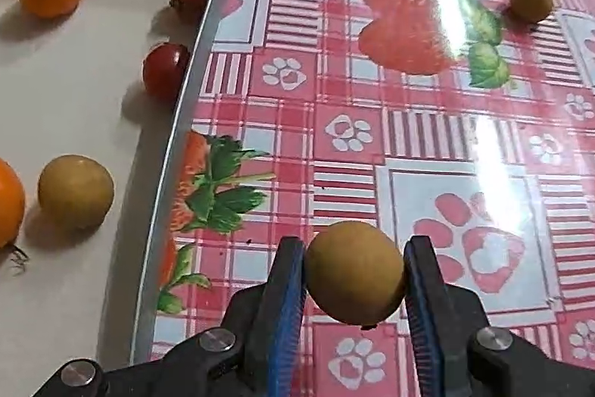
[request] Suppose a detector swapped the horizontal pixel positions of the round tan fruit at column 353, row 265 and the small red tomato at column 164, row 70, with x growing rightward. Would the x-value it gives the small red tomato at column 164, row 70 be too small or too large?
[reply] too large
[request] Answer false or true: the round tan fruit at column 353, row 265 is to the left of the small red tomato at column 164, row 70.
[reply] false
[request] Would `dist(the small red tomato at column 164, row 70) < dist(the round tan fruit at column 353, row 265)` evaluate to true, with dist measured from the camera?
[reply] no
